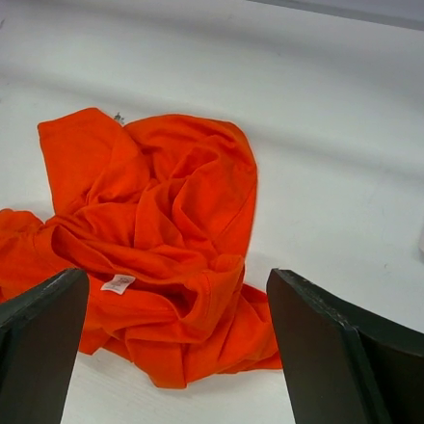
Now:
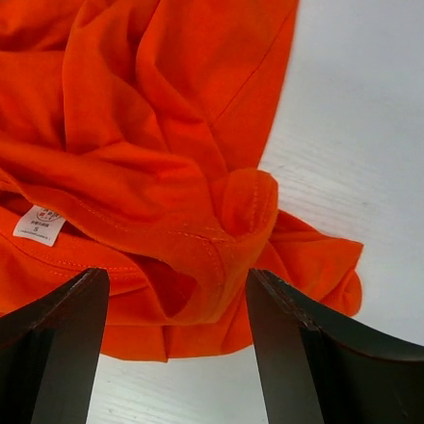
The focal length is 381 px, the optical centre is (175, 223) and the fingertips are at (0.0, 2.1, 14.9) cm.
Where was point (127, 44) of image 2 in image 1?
[168, 200]
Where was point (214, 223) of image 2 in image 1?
[208, 269]
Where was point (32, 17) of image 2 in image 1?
[124, 191]
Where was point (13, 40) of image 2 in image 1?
[113, 200]
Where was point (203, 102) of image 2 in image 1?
[208, 230]
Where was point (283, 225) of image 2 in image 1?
[254, 297]
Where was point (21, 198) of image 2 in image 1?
[107, 276]
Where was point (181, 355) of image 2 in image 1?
[193, 378]
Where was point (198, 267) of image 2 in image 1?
[197, 283]
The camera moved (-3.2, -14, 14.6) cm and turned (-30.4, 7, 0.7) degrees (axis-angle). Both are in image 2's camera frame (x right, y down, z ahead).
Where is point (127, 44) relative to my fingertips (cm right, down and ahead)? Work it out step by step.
In image 1: (168, 200)
Lens distortion: small
With the camera's turn undone = (168, 200) rotated by (30.4, -7, -0.7) degrees = (112, -34)
Disparity in y = -34 - 44 = -78 px
Pixels from centre = -34 - 223 = -257 px
Depth = (focal length * move down - pixels from centre * move ahead) / disparity = (381 * (-14) - (-257) * 14.6) / (-78) = (-5334 - (-3752.2)) / (-78) = -1581.8 / (-78) = 20.3 cm
Right of the camera = (x - centre x) * depth / focal length = (127 - 175) * 20.3 / 381 = -2.6 cm
Down from the camera = (y - centre y) * depth / focal length = (44 - 223) * 20.3 / 381 = -9.5 cm
From the fingertips = (right, down, depth) - fingertips = (-2.6, -9.5, 20.3) - (0.0, 2.1, 14.9) = (-2.6, -11.6, 5.4) cm
Would closing now pinch that exact spot? no
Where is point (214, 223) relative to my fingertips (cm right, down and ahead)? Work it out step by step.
In image 1: (208, 269)
Lens distortion: small
With the camera's turn undone = (208, 269) rotated by (30.4, -7, -0.7) degrees = (160, 57)
Disparity in y = 57 - 223 = -166 px
Pixels from centre = 57 - 223 = -166 px
Depth = (focal length * move down - pixels from centre * move ahead) / disparity = (381 * (-14) - (-166) * 14.6) / (-166) = (-5334 - (-2423.6)) / (-166) = -2910.4 / (-166) = 17.5 cm
Right of the camera = (x - centre x) * depth / focal length = (214 - 175) * 17.5 / 381 = 1.8 cm
Down from the camera = (y - centre y) * depth / focal length = (223 - 223) * 17.5 / 381 = 0.0 cm
From the fingertips = (right, down, depth) - fingertips = (1.8, 0.0, 17.5) - (0.0, 2.1, 14.9) = (1.8, -2.1, 2.6) cm
Would closing now pinch that exact spot? no
